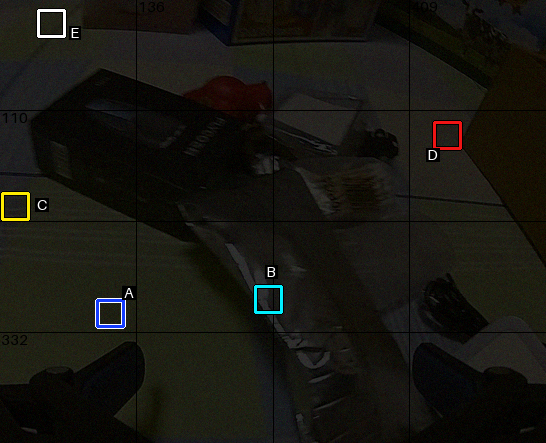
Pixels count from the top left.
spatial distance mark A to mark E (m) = 0.395
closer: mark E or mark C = mark C
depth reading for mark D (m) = 0.410
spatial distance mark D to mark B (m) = 0.334
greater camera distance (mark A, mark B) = mark A
